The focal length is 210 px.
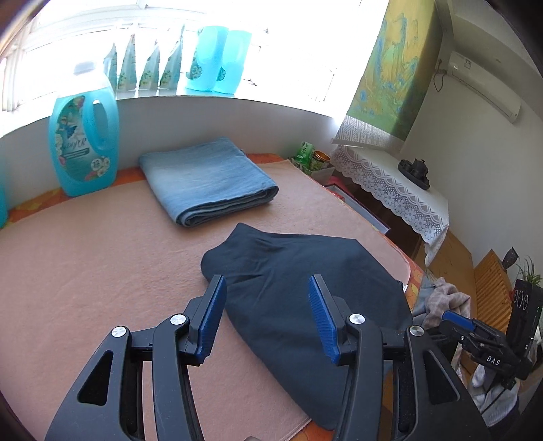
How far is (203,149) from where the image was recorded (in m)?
0.478

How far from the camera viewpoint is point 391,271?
39.7 cm

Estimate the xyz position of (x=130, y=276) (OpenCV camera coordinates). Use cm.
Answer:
(-18.6, 6.9, 23.3)

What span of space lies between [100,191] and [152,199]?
130 millimetres

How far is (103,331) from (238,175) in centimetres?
37.9

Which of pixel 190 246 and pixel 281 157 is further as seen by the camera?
pixel 281 157

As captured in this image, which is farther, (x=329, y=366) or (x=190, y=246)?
(x=190, y=246)

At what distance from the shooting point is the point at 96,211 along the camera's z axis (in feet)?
0.947

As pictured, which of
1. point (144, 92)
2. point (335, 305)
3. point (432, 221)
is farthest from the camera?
point (432, 221)

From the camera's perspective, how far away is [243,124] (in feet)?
1.834

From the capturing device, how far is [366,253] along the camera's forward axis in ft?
1.072

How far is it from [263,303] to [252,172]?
30.2cm

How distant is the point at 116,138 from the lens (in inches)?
12.50

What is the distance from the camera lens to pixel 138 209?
326 mm

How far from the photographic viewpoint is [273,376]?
19.2cm

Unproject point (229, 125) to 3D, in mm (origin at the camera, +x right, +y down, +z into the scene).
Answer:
(-106, -283, 533)

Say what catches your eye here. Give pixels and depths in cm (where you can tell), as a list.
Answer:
- teal detergent bottle (83, 142)
- pink blanket (102, 271): 21.9 cm

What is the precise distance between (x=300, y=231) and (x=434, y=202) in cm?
89.0
